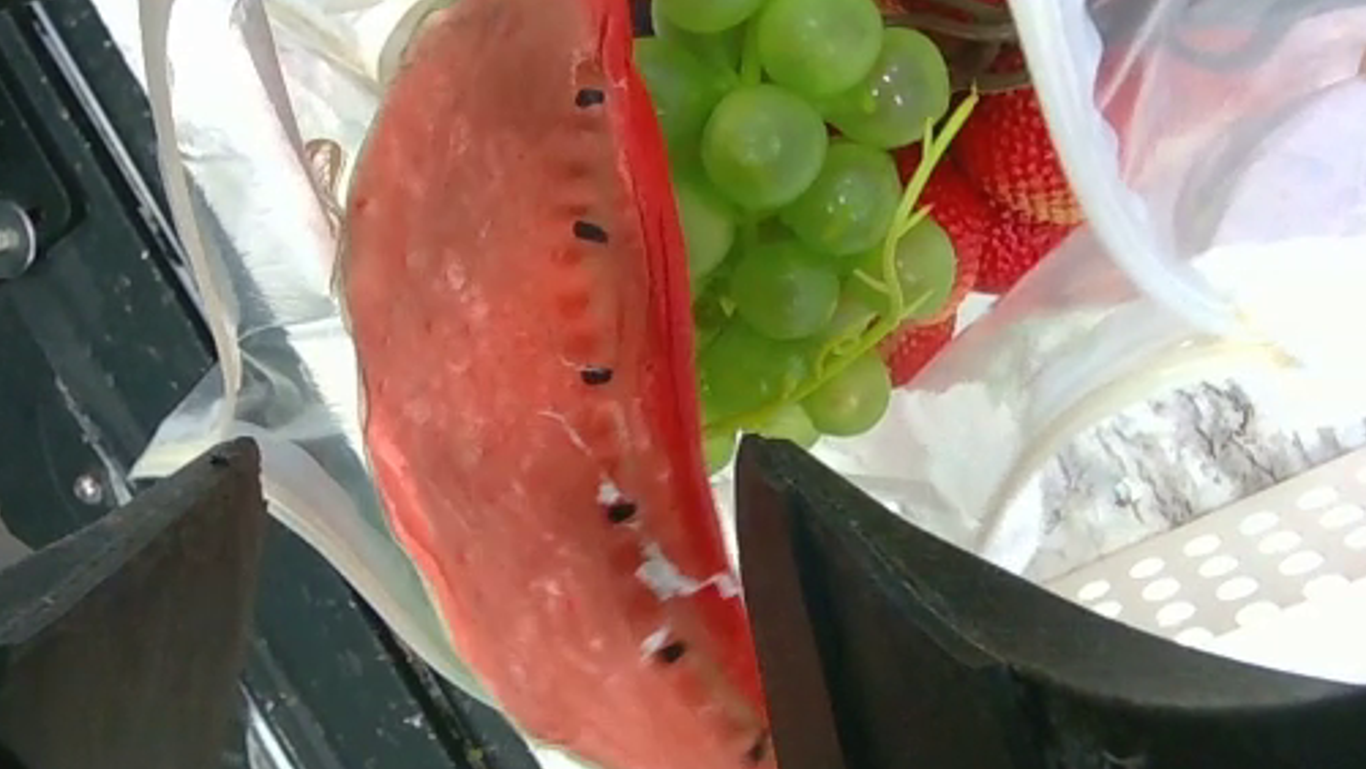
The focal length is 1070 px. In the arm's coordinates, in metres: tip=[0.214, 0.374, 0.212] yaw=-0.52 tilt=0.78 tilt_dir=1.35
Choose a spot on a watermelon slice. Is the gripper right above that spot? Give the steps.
Watermelon slice: pixel (511, 274)
Where the gripper would land: (528, 442)
Error right in the picture ≈ -0.003 m
Error up in the picture ≈ 0.025 m
Picture right, in the arm's axes = (cos(yaw), sin(yaw)) = (cos(-0.52), sin(-0.52)) = (0.868, -0.497)
Picture up, in the arm's axes = (-sin(yaw), cos(yaw)) = (0.497, 0.868)
Move = error right × picture right + error up × picture up = -0.003 × (0.868, -0.497) + 0.025 × (0.497, 0.868) = (0.010, 0.023) m
Goal = tip + move = (0.214, 0.374) + (0.010, 0.023) = (0.224, 0.397) m
Length of the move = √(0.010² + 0.023²) = 0.025 m
Lined up (within 0.02 m)? 0.025 ≥ 0.02, so no
